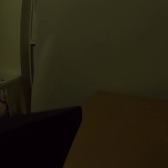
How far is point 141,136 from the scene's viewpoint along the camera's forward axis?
33.4 cm

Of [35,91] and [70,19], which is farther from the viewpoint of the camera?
[35,91]

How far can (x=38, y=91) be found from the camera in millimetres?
791

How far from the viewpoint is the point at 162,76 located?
0.54m

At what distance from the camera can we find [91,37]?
23.96 inches

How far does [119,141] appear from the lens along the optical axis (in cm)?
32.6

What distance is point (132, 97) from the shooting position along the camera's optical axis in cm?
55.3

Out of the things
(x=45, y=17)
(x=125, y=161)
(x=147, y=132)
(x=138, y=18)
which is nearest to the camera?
(x=125, y=161)

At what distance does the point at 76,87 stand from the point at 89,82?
0.06m

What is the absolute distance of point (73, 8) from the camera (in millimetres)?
610

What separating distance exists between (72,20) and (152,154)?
53.1 cm

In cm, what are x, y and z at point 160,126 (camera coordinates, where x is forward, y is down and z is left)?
(36.4, 10.4, -17.1)

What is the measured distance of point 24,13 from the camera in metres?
0.73

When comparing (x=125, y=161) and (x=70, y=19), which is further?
(x=70, y=19)

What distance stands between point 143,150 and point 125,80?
341 millimetres

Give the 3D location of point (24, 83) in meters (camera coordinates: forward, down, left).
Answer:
(0.843, 0.001, 0.305)

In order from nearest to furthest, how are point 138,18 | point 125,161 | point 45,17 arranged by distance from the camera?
point 125,161 → point 138,18 → point 45,17

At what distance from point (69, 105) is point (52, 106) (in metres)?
0.10

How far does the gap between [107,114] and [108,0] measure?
0.38m

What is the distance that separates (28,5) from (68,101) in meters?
0.48

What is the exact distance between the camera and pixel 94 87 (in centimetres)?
65.5

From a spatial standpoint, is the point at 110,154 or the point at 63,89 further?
the point at 63,89

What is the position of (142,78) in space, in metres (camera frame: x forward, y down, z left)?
(0.570, -0.016, -0.201)
